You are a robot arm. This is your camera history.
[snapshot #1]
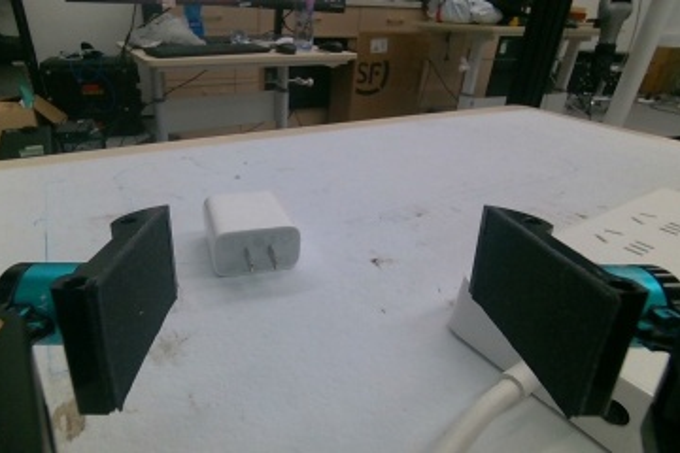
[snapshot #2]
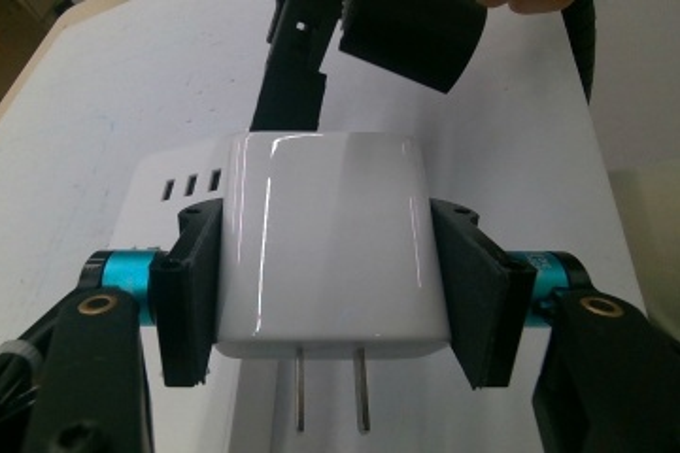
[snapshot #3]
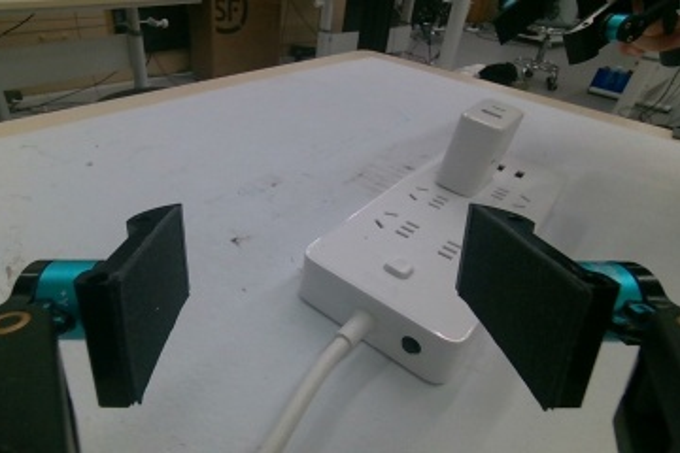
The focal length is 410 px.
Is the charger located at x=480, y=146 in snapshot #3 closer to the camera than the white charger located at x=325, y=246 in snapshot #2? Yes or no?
no
